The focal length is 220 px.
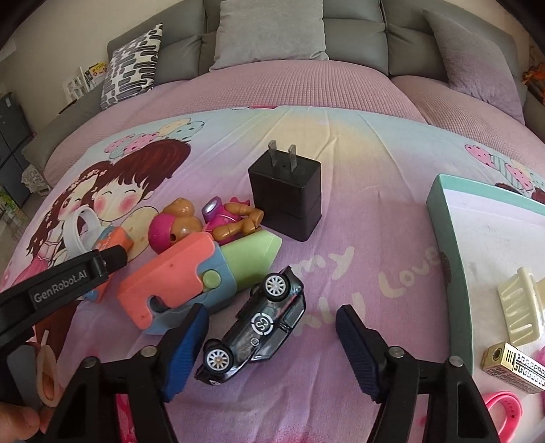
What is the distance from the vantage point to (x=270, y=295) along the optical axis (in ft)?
0.347

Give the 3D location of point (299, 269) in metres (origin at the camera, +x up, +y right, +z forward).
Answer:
(-0.030, 0.017, 0.138)

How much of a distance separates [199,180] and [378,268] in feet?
0.561

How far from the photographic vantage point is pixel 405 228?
0.144 m

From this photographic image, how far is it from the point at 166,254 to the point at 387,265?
0.439 ft

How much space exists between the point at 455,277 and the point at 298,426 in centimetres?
12.0

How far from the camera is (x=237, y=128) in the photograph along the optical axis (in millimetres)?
265

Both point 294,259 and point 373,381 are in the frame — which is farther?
point 294,259

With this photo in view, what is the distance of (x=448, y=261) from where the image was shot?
0.106 metres

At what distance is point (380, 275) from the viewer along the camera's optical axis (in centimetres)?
12.6

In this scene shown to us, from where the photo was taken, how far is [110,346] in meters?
0.110

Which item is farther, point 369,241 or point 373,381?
point 369,241

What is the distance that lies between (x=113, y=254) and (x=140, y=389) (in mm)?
116

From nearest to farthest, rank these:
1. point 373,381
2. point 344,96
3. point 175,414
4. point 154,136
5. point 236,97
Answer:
point 373,381
point 175,414
point 154,136
point 344,96
point 236,97

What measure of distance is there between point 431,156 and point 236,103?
1.090 feet

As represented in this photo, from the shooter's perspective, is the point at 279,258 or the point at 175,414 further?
the point at 279,258

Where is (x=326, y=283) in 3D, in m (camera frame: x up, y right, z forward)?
(-0.037, 0.033, 0.129)

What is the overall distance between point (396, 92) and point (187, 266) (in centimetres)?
54.4

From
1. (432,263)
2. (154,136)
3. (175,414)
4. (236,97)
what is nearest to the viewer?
(175,414)

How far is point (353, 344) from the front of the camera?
0.083 metres

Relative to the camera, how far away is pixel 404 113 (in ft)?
1.042

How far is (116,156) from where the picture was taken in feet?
0.939

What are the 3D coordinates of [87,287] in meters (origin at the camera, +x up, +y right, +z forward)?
(-0.031, -0.098, 0.084)
